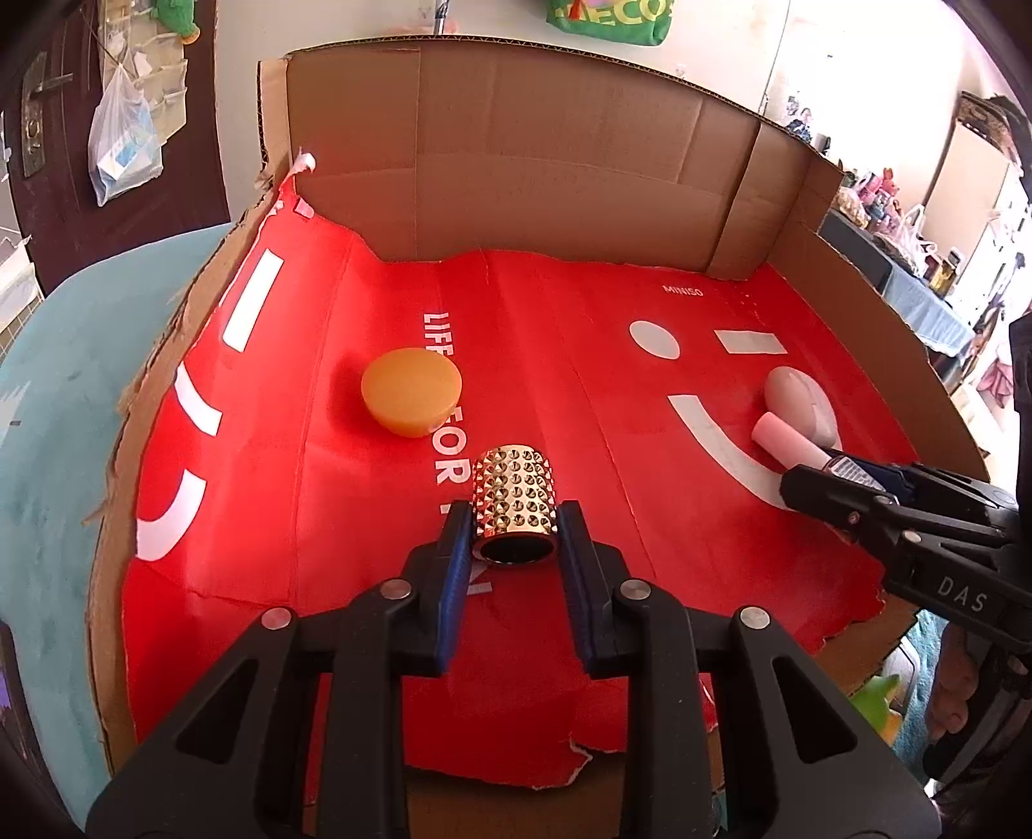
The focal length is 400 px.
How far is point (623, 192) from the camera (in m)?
0.213
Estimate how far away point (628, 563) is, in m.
0.124
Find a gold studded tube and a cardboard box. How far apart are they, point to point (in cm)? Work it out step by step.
Gold studded tube: at (514, 499), depth ≈ 11.1 cm
Cardboard box: at (446, 146), depth ≈ 17.4 cm
Gap across the image ≈ 16.8 cm
Depth gap = 17.4 - 11.1 = 6.3 cm
Straight-line distance = √(gap across the image² + depth gap²) = √(16.8² + 6.3²) = 17.9 cm
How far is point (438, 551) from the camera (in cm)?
9.4
